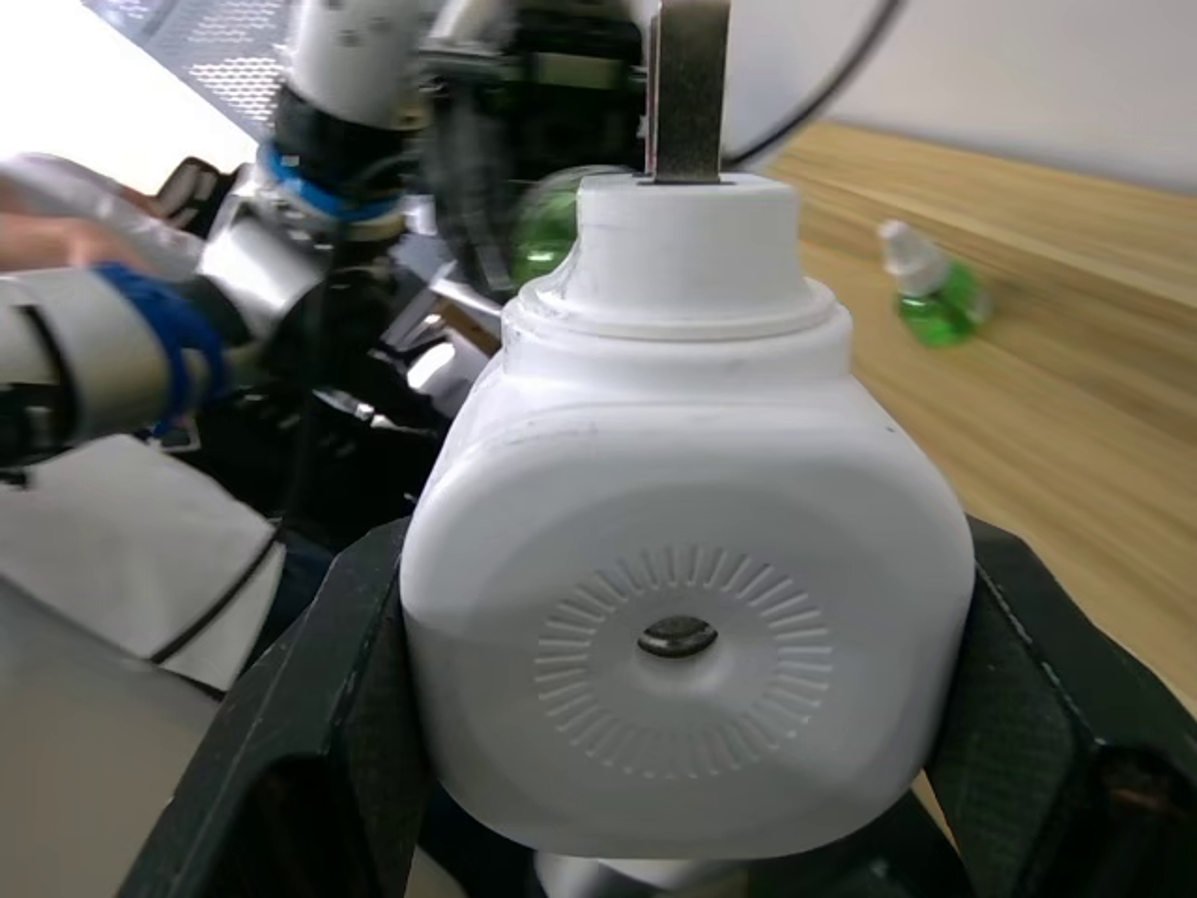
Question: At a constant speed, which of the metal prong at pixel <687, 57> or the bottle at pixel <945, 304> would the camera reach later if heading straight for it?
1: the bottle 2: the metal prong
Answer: 1

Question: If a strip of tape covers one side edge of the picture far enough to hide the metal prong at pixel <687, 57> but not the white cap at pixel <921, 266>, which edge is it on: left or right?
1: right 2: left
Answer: 2

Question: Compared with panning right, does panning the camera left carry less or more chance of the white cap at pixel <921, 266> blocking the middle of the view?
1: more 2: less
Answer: 2

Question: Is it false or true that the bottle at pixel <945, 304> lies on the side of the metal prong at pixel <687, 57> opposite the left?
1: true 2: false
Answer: 1

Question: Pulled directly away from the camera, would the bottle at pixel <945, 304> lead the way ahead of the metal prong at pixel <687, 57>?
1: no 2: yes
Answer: 2

